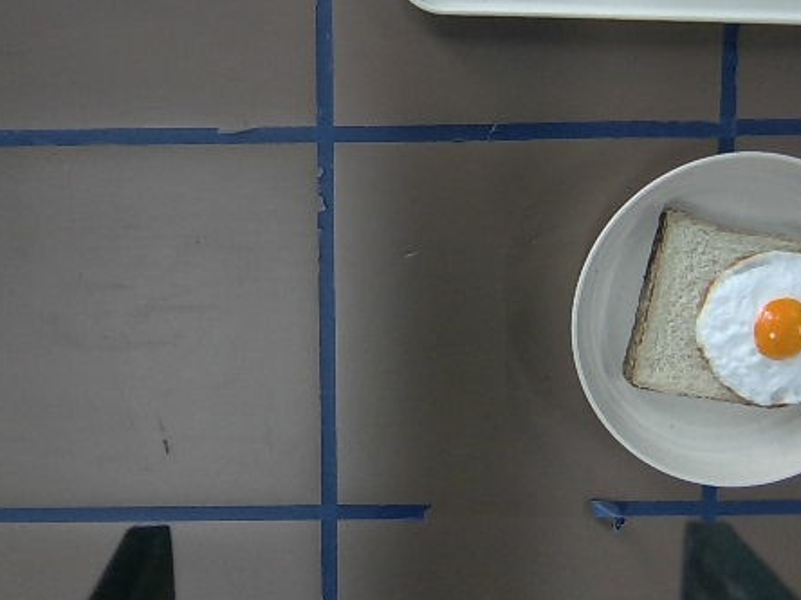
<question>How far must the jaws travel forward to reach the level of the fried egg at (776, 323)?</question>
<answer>323 mm.</answer>
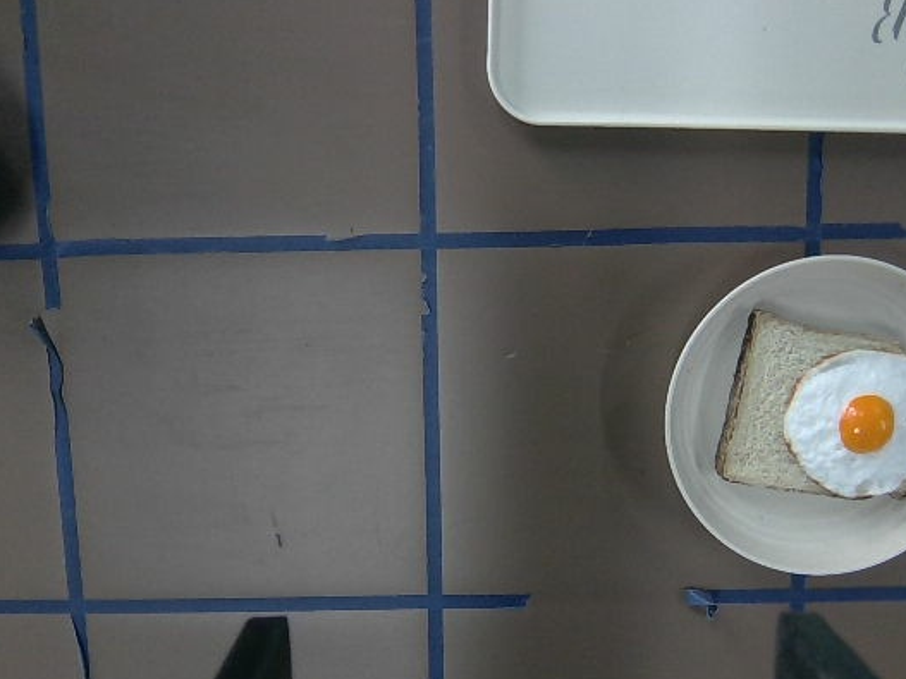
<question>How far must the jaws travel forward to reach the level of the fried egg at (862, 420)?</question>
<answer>321 mm.</answer>
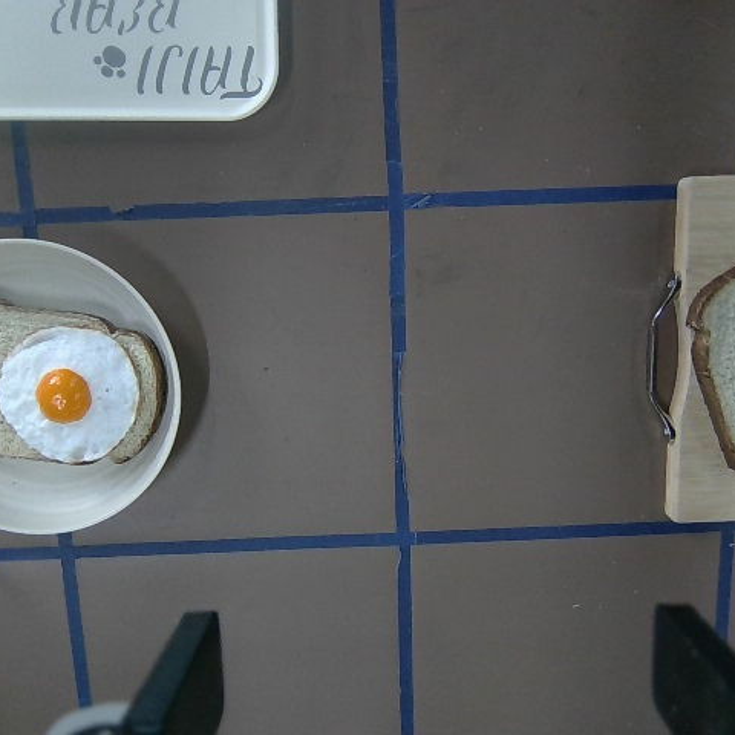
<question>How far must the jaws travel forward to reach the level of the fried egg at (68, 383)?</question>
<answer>308 mm.</answer>
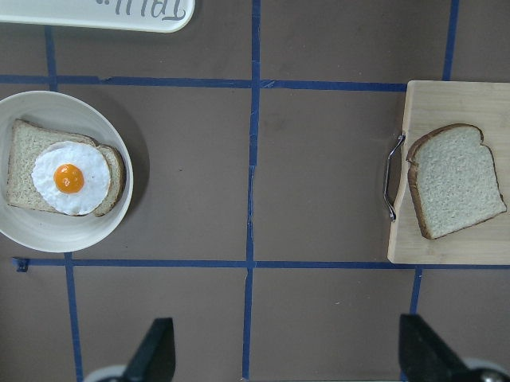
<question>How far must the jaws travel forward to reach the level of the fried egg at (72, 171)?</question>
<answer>291 mm.</answer>
